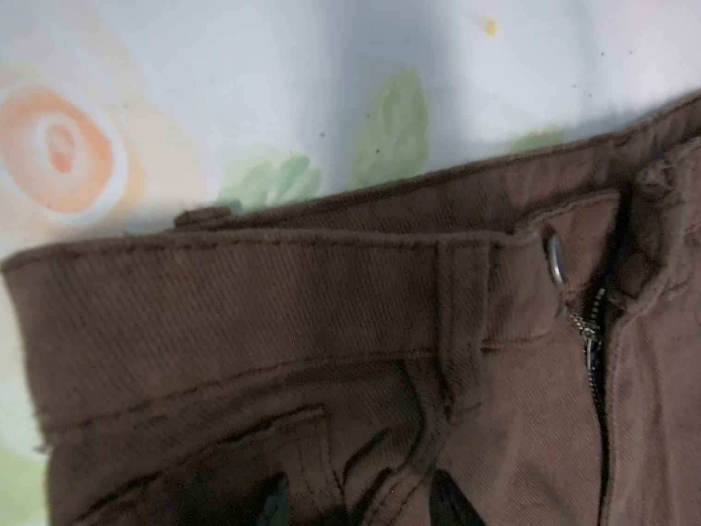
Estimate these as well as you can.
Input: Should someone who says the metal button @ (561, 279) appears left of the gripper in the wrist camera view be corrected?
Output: yes
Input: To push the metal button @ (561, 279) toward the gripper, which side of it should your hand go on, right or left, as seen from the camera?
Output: right
